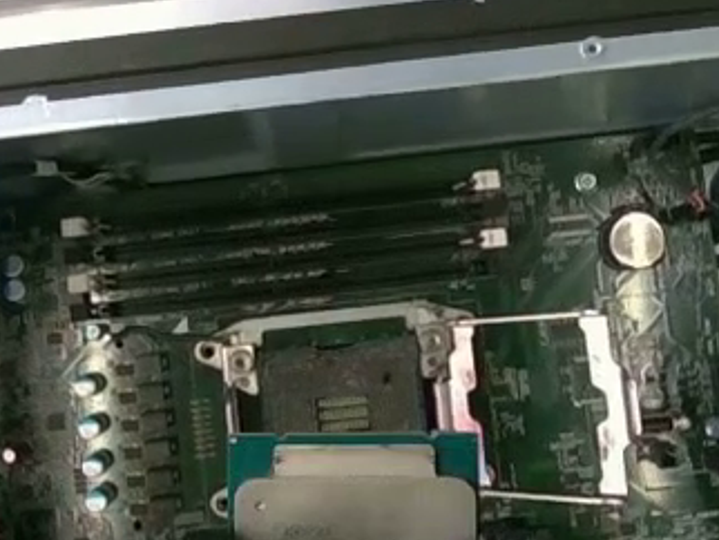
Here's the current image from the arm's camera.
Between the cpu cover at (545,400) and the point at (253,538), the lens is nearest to the point at (253,538).
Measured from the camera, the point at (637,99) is 11 inches away.
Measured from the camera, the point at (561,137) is 13 inches away.
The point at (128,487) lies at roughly 13 inches from the camera.
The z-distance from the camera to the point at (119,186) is 13 inches.
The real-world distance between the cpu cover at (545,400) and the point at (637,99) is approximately 4 inches.
